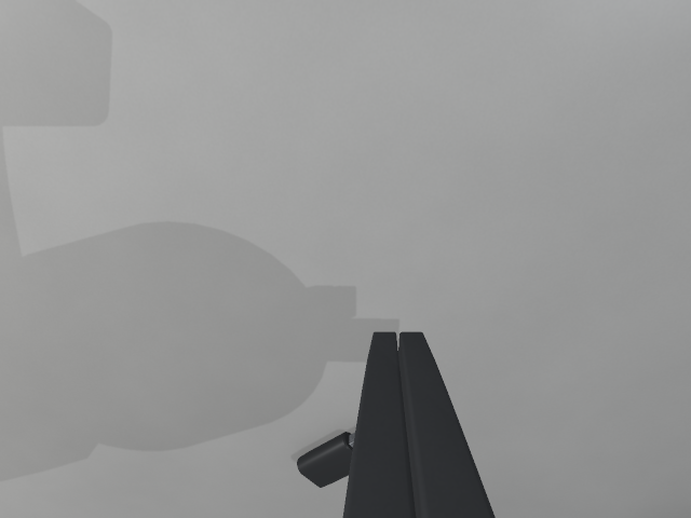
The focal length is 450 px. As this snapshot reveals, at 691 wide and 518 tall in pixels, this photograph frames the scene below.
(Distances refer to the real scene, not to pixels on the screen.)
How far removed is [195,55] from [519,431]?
17.1cm

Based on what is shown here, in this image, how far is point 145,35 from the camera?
0.371ft

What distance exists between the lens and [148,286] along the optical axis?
0.496 feet

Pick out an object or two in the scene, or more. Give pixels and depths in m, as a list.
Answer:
- plug [328,461]: 0.179 m

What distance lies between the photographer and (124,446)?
19.3cm

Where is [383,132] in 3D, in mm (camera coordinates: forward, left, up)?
(122, -10, 34)

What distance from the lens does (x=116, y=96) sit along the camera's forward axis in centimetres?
12.1

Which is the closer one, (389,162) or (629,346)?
(389,162)

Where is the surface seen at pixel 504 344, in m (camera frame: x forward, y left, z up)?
(0.156, -0.055, -0.030)

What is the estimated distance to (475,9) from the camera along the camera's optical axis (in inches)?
4.20

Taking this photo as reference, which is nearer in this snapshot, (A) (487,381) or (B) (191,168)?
(B) (191,168)

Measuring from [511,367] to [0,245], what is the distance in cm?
17.6

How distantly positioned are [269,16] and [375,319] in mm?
95

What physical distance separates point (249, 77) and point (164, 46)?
0.022 m

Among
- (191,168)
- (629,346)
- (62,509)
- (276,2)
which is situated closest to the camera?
(276,2)

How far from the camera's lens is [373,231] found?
0.137 m

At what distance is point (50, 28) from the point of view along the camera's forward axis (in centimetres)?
11.3

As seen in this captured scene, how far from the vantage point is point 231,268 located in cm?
14.6
